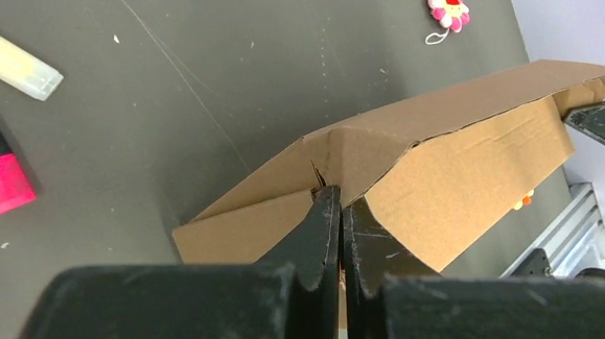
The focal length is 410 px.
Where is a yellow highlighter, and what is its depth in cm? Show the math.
Location: (24, 72)
Edges: (14, 86), (32, 55)
Size in the image = sqrt((32 - 14)^2 + (86 - 55)^2) = 36 px
Actual size ≈ 2.3 cm
Distance = focal length * actual size / size in the image = 410 * 2.3 / 36 = 26.2 cm
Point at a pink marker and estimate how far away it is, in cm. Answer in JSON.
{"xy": [17, 192], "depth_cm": 25.4}
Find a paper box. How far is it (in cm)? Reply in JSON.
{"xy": [410, 169], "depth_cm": 19.9}
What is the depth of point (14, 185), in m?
0.254
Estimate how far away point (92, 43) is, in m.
0.302
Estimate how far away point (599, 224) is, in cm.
72.7
